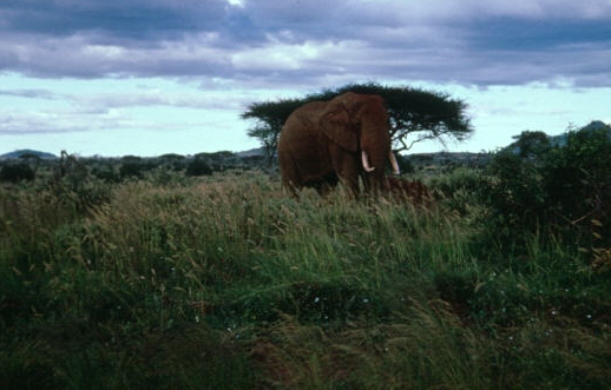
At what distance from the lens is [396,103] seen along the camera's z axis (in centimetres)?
2418

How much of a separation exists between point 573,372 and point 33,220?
29.9ft

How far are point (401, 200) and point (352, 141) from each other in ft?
12.4

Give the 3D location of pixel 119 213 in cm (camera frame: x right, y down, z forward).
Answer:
(-298, 30, 965)

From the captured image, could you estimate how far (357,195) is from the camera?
44.7 feet

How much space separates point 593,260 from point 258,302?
3845 mm

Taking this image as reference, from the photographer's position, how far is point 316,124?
16083 millimetres

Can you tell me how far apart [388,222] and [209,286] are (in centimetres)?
261

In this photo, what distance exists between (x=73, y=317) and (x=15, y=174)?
88.3ft

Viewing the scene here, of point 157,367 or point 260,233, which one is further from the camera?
point 260,233

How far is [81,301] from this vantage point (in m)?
6.73

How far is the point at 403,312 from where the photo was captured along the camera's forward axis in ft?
18.5

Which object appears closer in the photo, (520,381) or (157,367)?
(520,381)

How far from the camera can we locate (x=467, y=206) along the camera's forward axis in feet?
30.2

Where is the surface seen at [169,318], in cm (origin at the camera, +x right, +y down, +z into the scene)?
(-138, 126, 613)

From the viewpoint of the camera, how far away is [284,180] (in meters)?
17.6

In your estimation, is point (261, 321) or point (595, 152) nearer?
point (261, 321)

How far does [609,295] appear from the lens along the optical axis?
5.67 metres

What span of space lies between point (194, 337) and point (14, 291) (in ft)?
11.3

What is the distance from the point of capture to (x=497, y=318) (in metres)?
5.47

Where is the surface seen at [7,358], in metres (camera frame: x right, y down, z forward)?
(-2.50, 1.38, 5.15)

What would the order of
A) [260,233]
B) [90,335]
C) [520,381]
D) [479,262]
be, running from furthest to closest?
[260,233]
[479,262]
[90,335]
[520,381]

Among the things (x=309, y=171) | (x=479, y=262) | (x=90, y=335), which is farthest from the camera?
(x=309, y=171)
